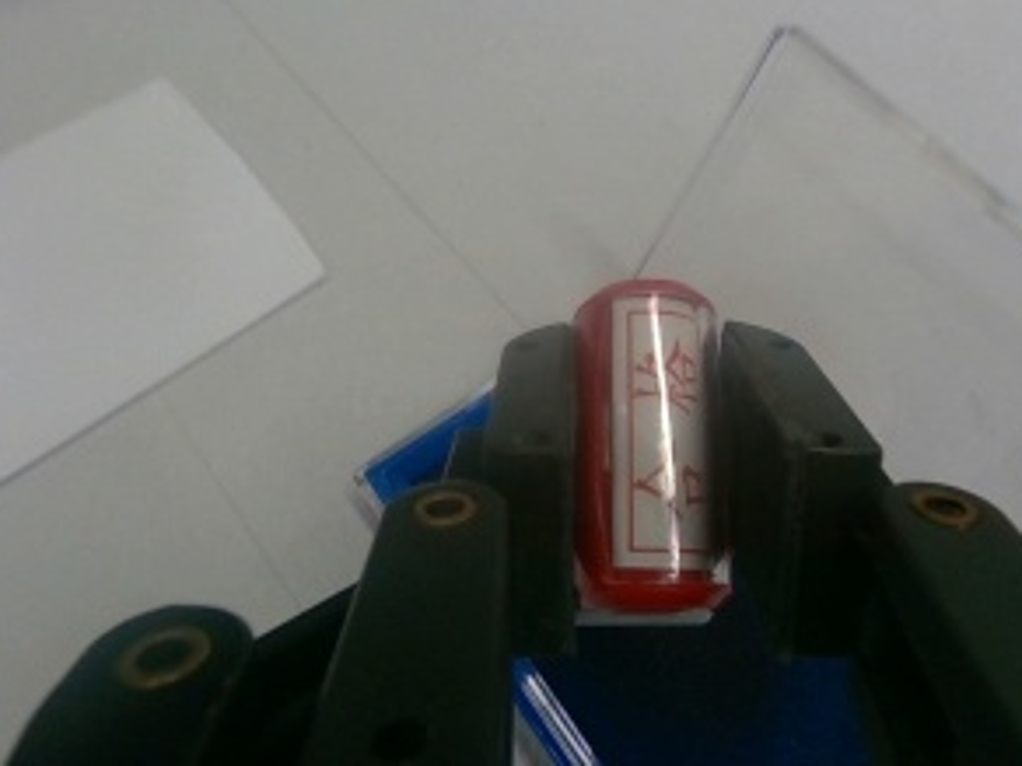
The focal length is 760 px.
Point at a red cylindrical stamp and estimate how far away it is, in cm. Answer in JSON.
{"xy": [645, 323], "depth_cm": 9.4}
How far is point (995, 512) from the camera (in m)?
0.07
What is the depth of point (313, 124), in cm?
25.6
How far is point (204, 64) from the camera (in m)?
0.27
